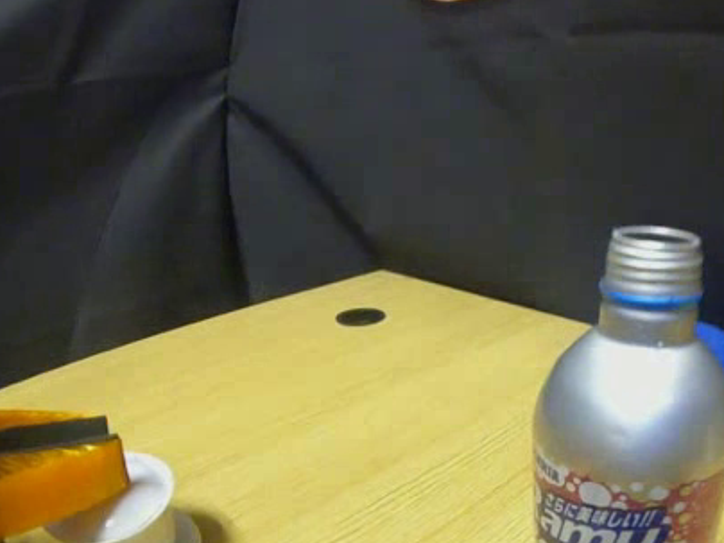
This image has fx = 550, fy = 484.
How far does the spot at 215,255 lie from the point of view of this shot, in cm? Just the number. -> 71.9
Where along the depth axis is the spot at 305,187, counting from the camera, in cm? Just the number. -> 63.7
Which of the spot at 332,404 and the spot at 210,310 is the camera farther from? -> spot at 210,310
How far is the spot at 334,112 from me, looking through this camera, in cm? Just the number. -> 57.4
